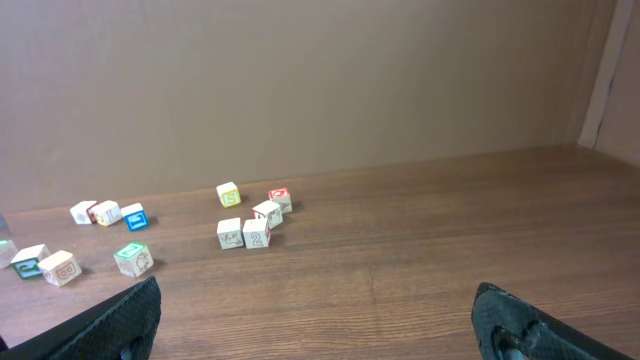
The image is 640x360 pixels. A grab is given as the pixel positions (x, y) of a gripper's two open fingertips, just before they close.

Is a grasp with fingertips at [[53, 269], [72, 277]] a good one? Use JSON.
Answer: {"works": true}

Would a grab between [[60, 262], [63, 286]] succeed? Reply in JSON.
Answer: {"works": true}

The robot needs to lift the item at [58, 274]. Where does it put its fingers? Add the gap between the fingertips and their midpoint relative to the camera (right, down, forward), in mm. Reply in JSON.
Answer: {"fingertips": [[38, 290], [85, 259]], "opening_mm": 60, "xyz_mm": [-334, 124, 423]}

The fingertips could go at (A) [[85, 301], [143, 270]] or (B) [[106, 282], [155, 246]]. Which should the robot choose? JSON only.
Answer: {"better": "B", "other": "finger_hits_object"}

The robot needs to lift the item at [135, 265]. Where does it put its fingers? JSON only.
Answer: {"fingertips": [[119, 278], [157, 254]]}

